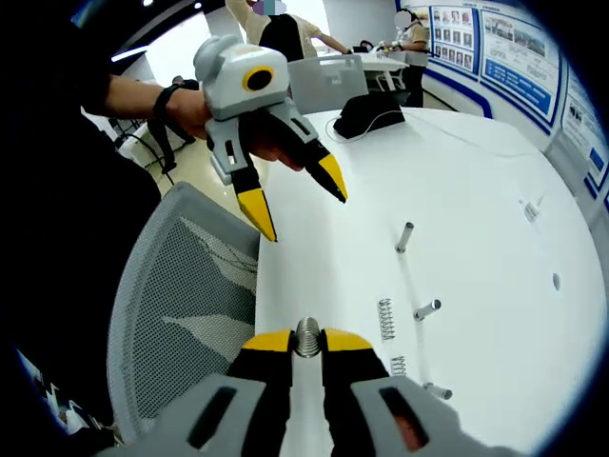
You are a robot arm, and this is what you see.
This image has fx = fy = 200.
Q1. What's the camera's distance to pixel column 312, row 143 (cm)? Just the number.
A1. 18.3

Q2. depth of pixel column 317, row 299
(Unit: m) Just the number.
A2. 0.257

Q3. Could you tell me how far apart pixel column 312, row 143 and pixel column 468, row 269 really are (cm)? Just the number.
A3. 28.3

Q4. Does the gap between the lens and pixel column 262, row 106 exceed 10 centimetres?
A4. Yep.

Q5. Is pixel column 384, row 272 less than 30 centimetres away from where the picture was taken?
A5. Yep.

